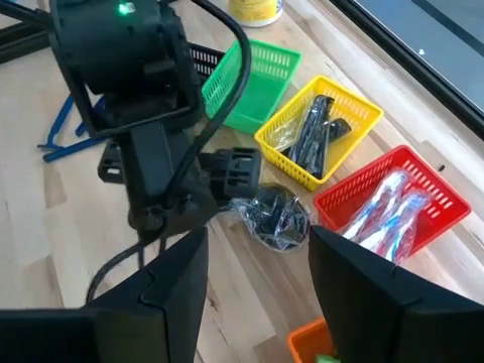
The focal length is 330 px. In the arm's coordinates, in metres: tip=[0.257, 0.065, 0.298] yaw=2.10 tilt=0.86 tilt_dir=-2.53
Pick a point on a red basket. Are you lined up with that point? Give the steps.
Red basket: pixel (391, 202)
Going straight down, the gripper lands at: (266, 324)
Offset right in the picture ≈ 0.156 m
Offset up in the picture ≈ 0.131 m
Picture right, in the arm's axes = (cos(yaw), sin(yaw)) = (cos(2.10), sin(2.10)) = (-0.505, 0.863)
Picture up, in the arm's axes = (-sin(yaw), cos(yaw)) = (-0.863, -0.505)
Move = offset right × picture right + offset up × picture up = 0.156 × (-0.505, 0.863) + 0.131 × (-0.863, -0.505) = (-0.192, 0.068) m
New position = tip + move = (0.257, 0.065) + (-0.192, 0.068) = (0.065, 0.133) m
Distance to move = √((-0.192)² + 0.068²) = 0.204 m
Lined up (within 0.02 m)? 0.204 ≥ 0.02, so no
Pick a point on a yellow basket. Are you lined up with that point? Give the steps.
Yellow basket: pixel (322, 127)
Going straight down, the gripper lands at: (266, 324)
Offset right in the picture ≈ 0.093 m
Offset up in the picture ≈ 0.262 m
Picture right, in the arm's axes = (cos(yaw), sin(yaw)) = (cos(2.10), sin(2.10)) = (-0.505, 0.863)
Picture up, in the arm's axes = (-sin(yaw), cos(yaw)) = (-0.863, -0.505)
Move = offset right × picture right + offset up × picture up = 0.093 × (-0.505, 0.863) + 0.262 × (-0.863, -0.505) = (-0.273, -0.052) m
New position = tip + move = (0.257, 0.065) + (-0.273, -0.052) = (-0.016, 0.013) m
Distance to move = √((-0.273)² + (-0.052)²) = 0.278 m
Lined up (within 0.02 m)? 0.278 ≥ 0.02, so no
